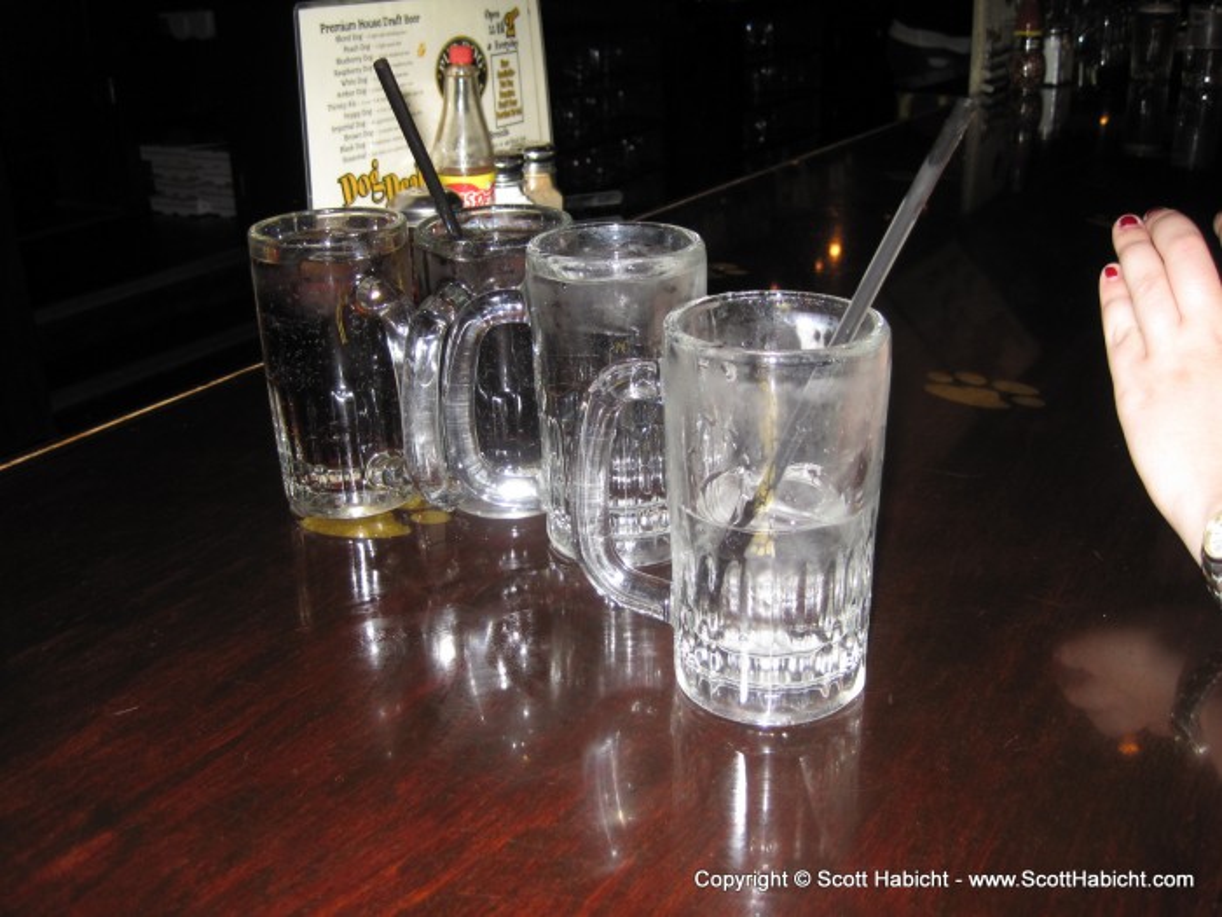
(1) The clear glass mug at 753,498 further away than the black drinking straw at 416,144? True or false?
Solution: False
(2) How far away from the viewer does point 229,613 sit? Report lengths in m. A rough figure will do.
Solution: 0.79 metres
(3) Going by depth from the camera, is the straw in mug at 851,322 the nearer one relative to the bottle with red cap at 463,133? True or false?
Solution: True
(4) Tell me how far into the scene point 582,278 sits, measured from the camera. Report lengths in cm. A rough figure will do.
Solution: 78 centimetres
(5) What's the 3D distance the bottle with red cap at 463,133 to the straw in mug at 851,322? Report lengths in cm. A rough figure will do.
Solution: 48 centimetres
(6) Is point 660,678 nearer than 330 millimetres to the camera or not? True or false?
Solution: False
